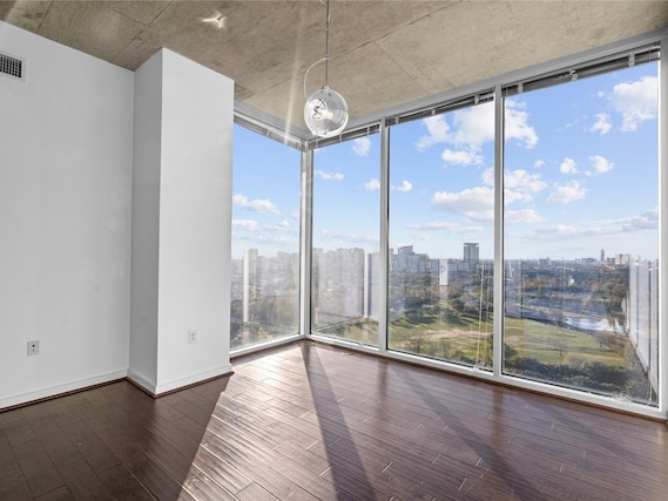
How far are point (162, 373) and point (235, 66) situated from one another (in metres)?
2.79

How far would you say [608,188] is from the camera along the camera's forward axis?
261 centimetres

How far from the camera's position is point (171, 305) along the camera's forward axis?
9.57ft

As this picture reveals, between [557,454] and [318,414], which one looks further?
[318,414]

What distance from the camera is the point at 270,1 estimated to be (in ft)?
7.32

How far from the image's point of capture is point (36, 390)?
2.65 metres

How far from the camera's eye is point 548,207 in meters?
2.88

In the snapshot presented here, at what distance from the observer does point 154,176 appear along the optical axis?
114 inches

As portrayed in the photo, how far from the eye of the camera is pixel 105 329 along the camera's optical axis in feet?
9.91

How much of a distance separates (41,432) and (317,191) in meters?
3.57

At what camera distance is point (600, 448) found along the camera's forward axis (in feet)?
6.57

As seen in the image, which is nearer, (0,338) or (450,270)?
(0,338)

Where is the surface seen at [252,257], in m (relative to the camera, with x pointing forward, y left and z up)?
(4.02, 0.97, -0.08)

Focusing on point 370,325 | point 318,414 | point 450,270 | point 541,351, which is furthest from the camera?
point 370,325

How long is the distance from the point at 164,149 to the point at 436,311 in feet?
10.1

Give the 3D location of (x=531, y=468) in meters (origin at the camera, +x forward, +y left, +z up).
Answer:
(1.82, -1.10, -1.22)

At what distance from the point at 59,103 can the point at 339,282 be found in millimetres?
3306

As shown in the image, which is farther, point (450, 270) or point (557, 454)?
point (450, 270)

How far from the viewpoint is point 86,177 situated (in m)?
2.89

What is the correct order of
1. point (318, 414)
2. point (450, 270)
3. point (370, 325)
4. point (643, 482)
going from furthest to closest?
point (370, 325) > point (450, 270) > point (318, 414) > point (643, 482)

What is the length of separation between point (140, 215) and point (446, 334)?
3229 mm

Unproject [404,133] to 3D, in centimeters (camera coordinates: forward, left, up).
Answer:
(385, -83, 137)

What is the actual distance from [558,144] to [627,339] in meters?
1.69
